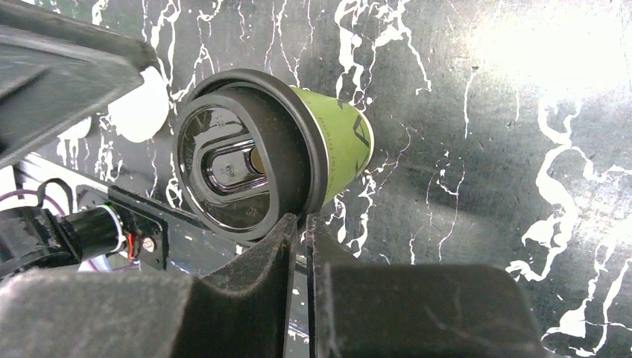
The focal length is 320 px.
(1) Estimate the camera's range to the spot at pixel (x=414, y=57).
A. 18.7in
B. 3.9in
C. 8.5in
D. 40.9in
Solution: C. 8.5in
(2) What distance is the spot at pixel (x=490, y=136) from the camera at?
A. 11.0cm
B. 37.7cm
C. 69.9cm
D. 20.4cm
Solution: D. 20.4cm
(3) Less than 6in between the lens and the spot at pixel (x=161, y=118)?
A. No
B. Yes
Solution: A. No
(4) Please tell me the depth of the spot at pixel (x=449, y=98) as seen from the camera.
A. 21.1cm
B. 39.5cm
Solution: A. 21.1cm
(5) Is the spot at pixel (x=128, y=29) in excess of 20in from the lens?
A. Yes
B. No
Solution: B. No
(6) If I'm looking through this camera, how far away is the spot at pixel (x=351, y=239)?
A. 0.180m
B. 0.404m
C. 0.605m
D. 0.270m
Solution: D. 0.270m
